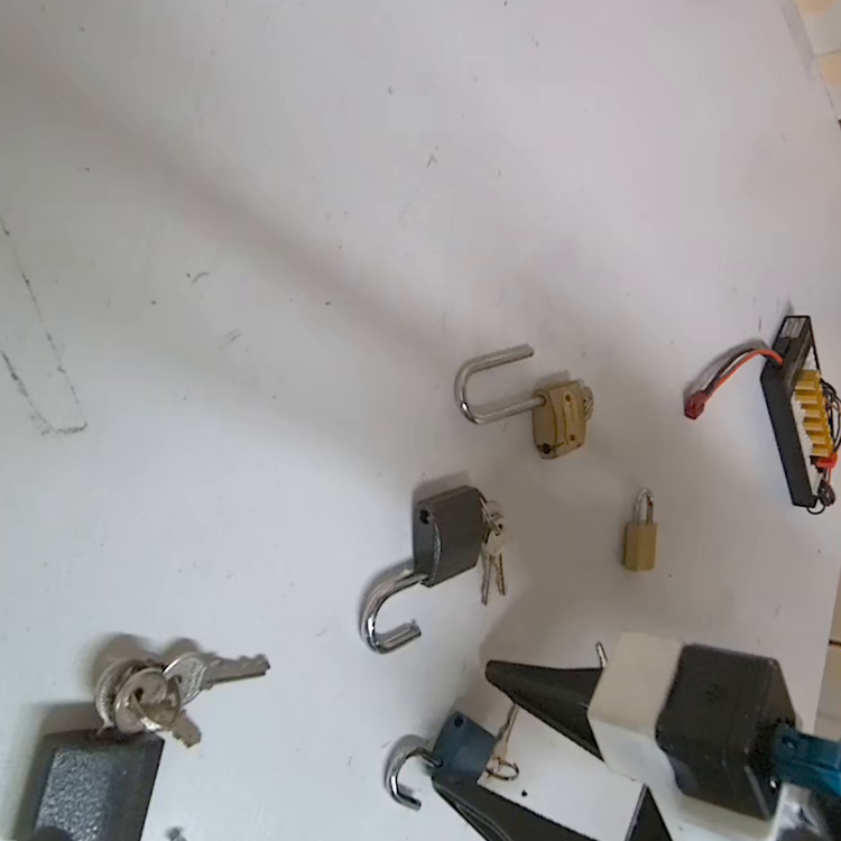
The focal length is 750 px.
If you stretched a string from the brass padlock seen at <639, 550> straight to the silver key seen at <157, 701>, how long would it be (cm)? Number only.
28.2
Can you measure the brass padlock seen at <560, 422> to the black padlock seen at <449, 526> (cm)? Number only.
8.4
